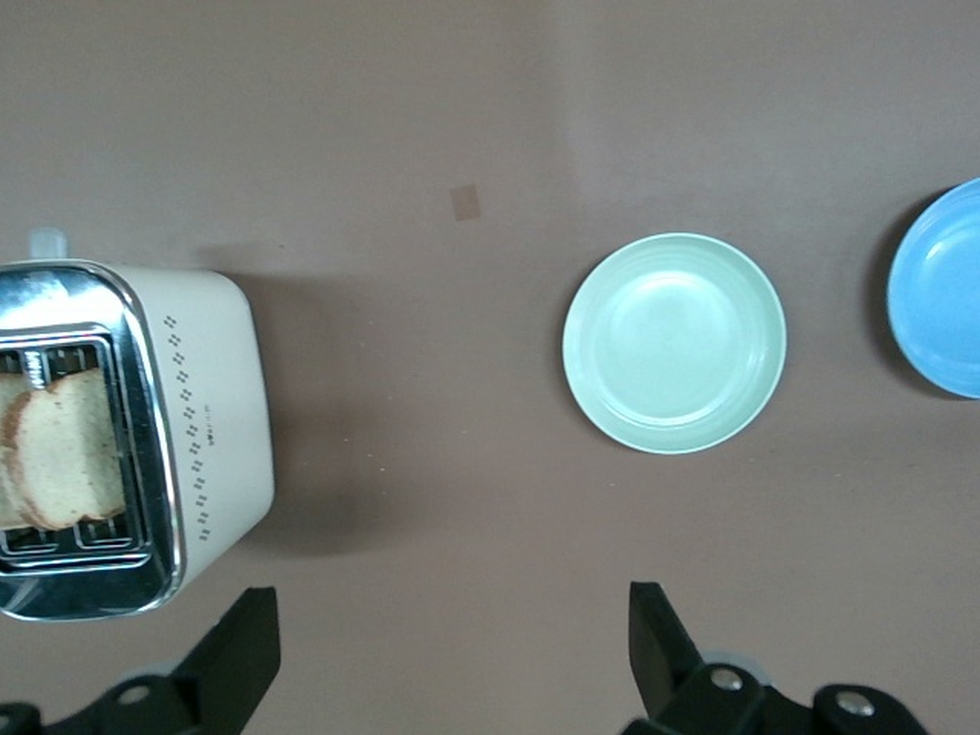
[request] Which should be considered farther from the gripper's fingertips, the toaster at [169, 336] or the green plate at [676, 325]?
1: the toaster
2: the green plate
[reply] 2
[request] With the green plate at [676, 325] as the reference, is the toast slice at [58, 435] to its left or right in the image?
1: right
2: left
[reply] 2
